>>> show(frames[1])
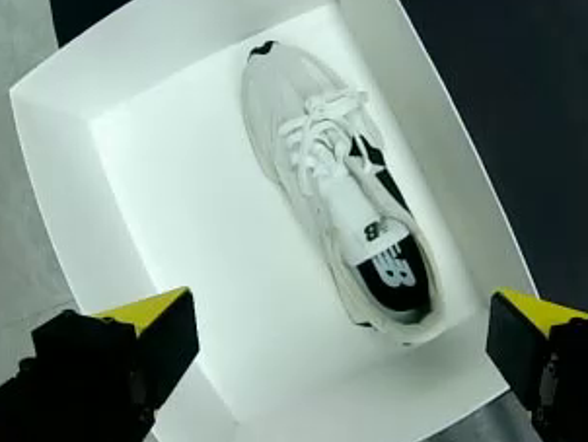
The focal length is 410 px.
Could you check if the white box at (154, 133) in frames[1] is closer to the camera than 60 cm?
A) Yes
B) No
A
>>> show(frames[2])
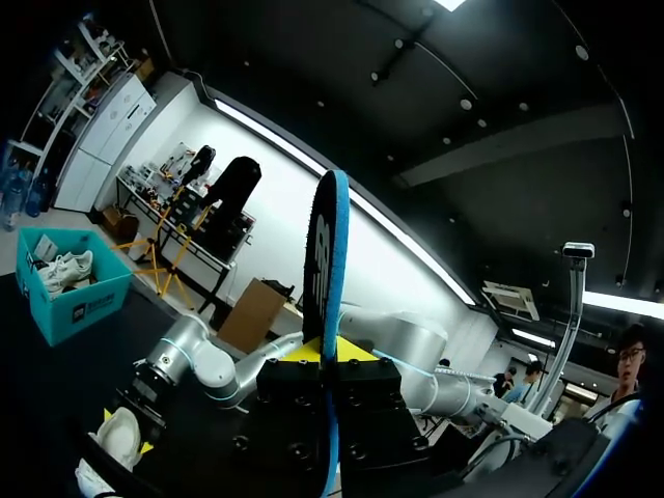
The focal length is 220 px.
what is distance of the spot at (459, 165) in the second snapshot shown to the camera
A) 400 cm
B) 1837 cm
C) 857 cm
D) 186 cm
D
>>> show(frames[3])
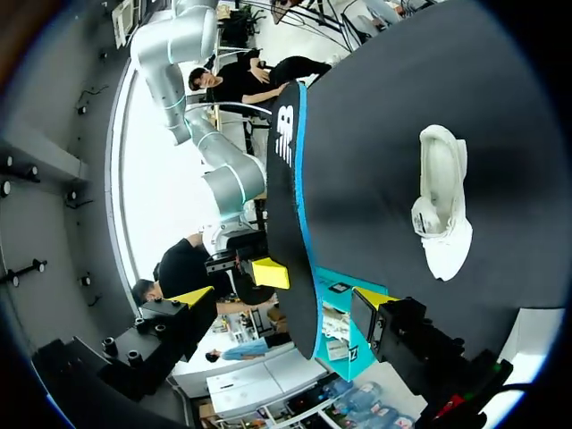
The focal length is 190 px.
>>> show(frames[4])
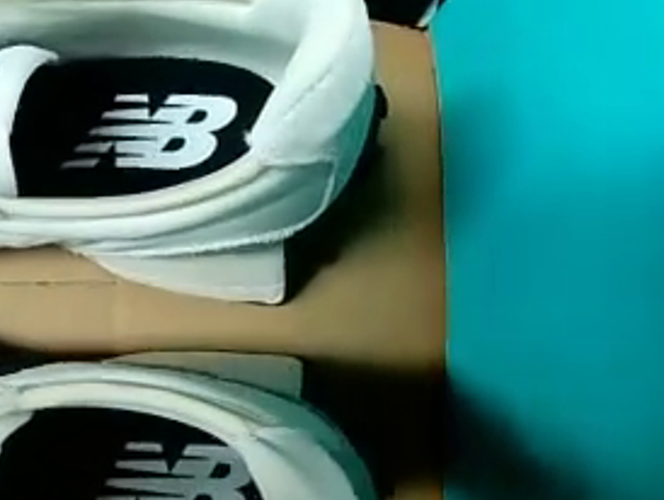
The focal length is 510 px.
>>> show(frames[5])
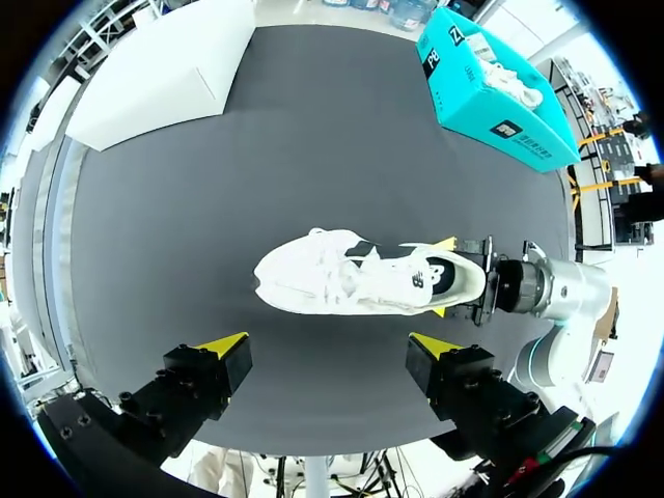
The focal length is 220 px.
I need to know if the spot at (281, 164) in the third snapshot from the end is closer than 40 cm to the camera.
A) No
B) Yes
B
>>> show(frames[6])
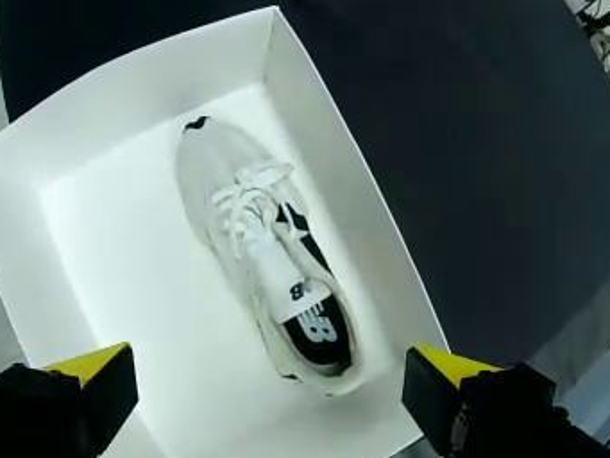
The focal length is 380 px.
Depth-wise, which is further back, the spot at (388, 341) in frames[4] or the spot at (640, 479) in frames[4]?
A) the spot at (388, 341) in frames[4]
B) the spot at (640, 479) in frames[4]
A
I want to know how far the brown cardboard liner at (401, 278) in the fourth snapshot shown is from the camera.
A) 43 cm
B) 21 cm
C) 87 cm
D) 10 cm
B
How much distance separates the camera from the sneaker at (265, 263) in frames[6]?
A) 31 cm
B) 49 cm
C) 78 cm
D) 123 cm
A
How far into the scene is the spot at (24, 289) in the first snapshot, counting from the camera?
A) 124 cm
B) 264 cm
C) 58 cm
A
